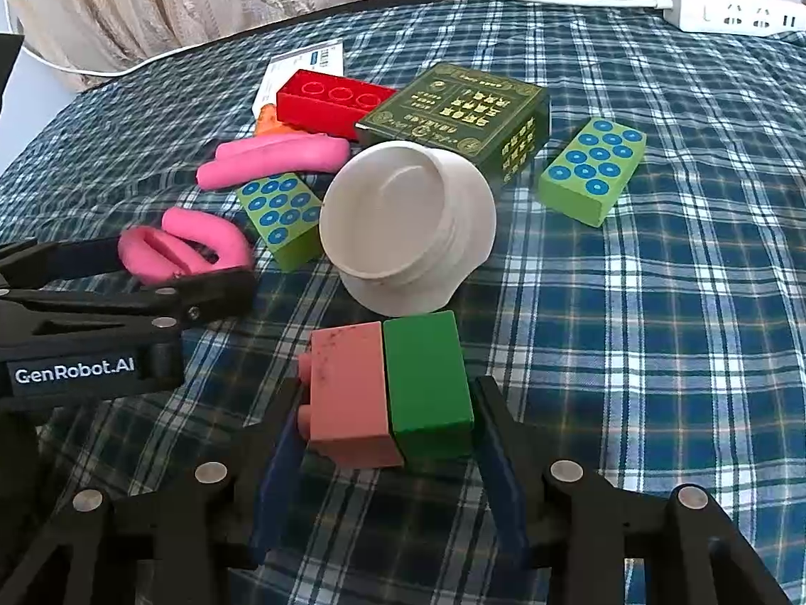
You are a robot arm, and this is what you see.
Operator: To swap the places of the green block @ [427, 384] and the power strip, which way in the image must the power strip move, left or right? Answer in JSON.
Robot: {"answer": "left"}
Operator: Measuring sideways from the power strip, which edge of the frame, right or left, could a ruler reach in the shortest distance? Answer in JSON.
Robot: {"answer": "right"}
